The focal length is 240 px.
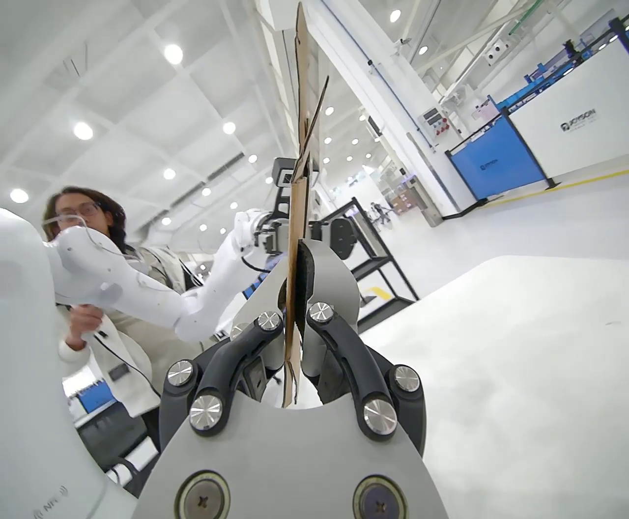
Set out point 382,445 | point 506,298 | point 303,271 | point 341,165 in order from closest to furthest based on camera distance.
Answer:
point 382,445
point 303,271
point 506,298
point 341,165

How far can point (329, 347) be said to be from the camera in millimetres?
77

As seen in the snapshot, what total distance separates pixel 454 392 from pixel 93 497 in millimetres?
461

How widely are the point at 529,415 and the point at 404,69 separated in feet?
13.803

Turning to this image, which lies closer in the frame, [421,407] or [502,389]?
[421,407]

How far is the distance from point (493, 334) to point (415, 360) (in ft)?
0.437

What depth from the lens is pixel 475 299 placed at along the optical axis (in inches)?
18.52

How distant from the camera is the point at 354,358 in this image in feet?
0.231

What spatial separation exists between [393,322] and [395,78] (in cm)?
379.6

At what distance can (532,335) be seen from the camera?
0.302m

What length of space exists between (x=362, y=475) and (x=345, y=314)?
5.1 cm

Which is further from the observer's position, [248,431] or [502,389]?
[502,389]

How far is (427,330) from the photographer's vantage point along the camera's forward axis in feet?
1.562

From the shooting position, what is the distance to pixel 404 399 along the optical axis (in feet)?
0.210

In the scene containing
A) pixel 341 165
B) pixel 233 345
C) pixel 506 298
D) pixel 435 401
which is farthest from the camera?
pixel 341 165

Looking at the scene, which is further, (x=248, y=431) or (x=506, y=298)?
(x=506, y=298)

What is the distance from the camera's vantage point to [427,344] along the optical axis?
437 mm

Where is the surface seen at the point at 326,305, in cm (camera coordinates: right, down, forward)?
(0.9, 2.0, 8.6)

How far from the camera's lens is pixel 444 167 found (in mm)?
3323

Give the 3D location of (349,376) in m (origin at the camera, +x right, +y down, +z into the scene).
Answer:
(0.014, 0.036, 0.067)

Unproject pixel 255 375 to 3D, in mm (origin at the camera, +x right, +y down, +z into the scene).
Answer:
(-16, 43, 80)

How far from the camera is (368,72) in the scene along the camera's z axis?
3060mm

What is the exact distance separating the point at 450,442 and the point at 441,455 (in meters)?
0.018
